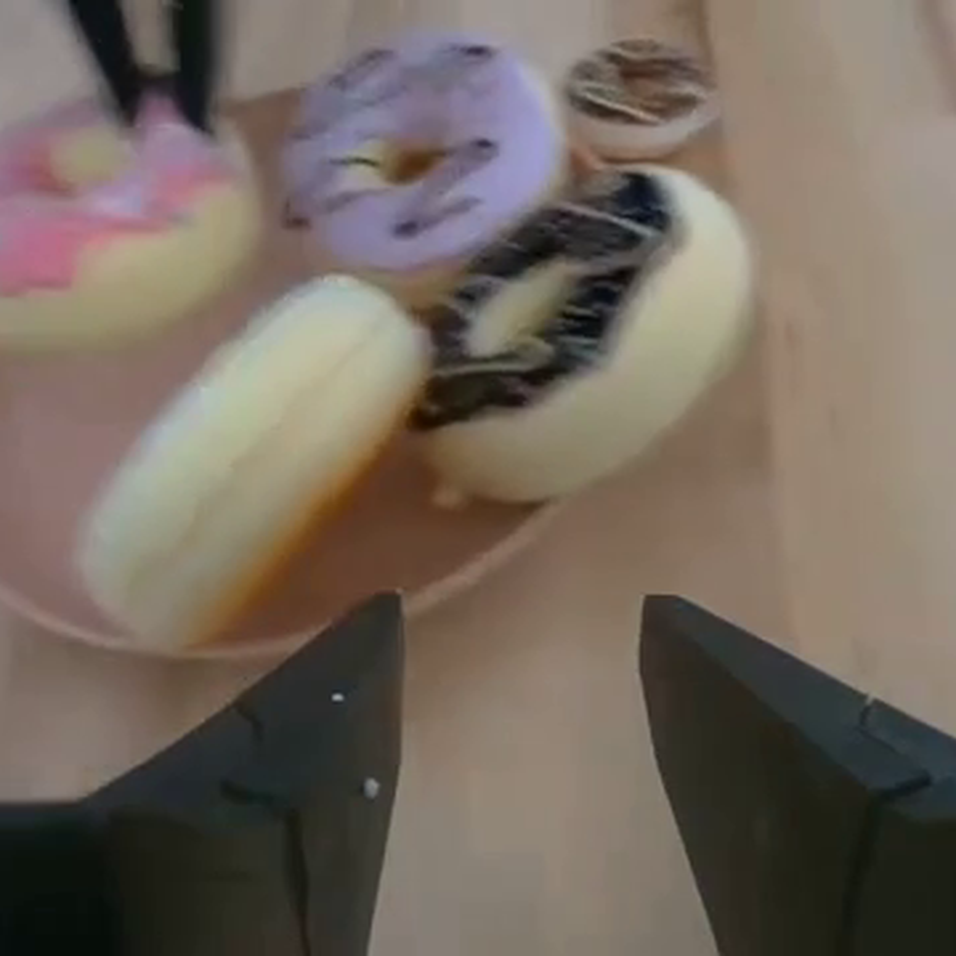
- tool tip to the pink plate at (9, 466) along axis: 0.119 metres
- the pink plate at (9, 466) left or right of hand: left
